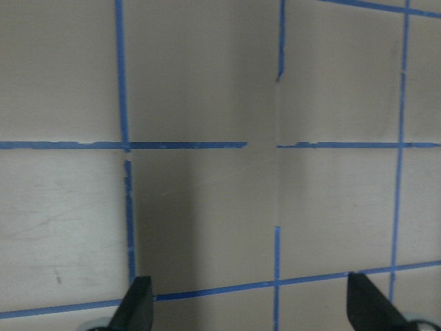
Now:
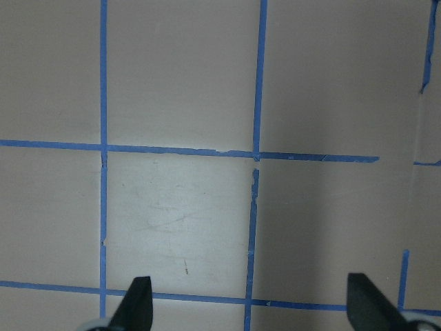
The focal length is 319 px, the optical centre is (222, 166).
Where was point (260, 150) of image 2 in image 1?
[129, 140]
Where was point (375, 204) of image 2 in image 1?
[247, 186]
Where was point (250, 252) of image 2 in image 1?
[129, 249]
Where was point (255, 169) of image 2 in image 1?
[126, 161]
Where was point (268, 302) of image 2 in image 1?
[154, 297]
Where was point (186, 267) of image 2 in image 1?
[57, 275]
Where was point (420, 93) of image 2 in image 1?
[277, 81]
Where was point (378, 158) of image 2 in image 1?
[246, 143]
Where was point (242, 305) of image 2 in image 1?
hidden
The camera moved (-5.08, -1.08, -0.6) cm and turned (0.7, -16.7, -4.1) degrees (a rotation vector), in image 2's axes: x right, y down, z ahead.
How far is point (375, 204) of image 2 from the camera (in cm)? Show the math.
Same point in image 1: (247, 186)
Lens distortion: small
With the camera's turn undone = (247, 186) rotated by (-0.7, 16.7, 4.1) degrees = (344, 197)
Shift in x = 344 - 375 = -31 px
Pixels from centre = 344 - 222 = 122 px
Depth = (focal length × move right - pixels from centre × move ahead) / shift = (319 × (-5.08) - 122 × (-0.6)) / (-31) = (-1620.52 - (-73.2)) / (-31) = -1547.32 / (-31) = 49.9 cm
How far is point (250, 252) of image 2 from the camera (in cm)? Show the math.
Same point in image 1: (129, 249)
Lens distortion: small
With the camera's turn undone = (129, 249) rotated by (-0.7, 16.7, 4.1) degrees = (219, 246)
Shift in x = 219 - 250 = -31 px
Pixels from centre = 219 - 222 = -3 px
Depth = (focal length × move right - pixels from centre × move ahead) / shift = (319 × (-5.08) - (-3) × (-0.6)) / (-31) = (-1620.52 - 1.8) / (-31) = -1622.32 / (-31) = 52.3 cm
